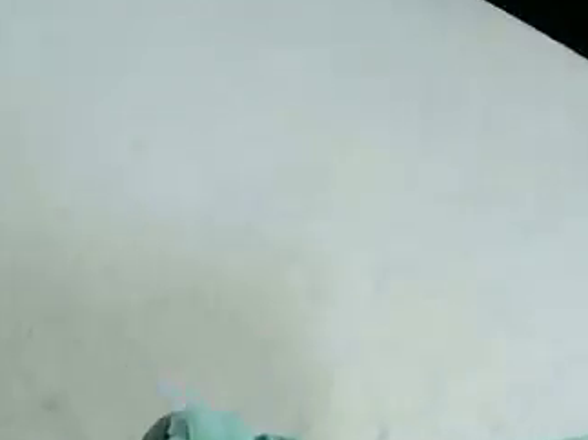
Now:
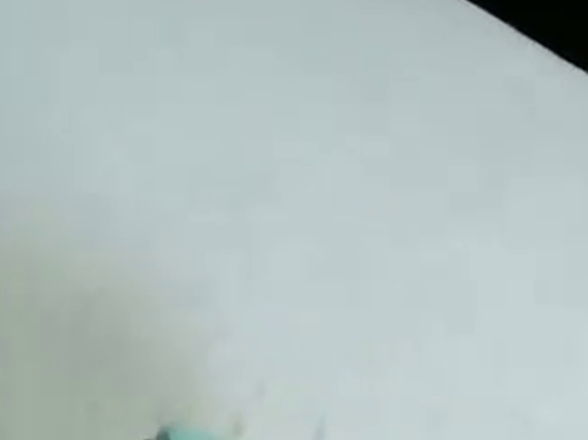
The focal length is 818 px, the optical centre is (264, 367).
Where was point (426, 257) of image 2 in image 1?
[493, 267]
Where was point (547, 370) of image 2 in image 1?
out of view
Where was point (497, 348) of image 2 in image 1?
[563, 358]
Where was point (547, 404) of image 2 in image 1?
out of view
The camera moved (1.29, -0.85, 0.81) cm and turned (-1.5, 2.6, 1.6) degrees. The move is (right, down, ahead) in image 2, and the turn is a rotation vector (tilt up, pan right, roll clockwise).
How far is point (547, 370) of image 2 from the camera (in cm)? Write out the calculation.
Same point in image 1: out of view, so can't triangulate
Estimated depth ≈ 37.9 cm
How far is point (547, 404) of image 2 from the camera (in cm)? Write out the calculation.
Same point in image 1: out of view, so can't triangulate
Estimated depth ≈ 37.4 cm
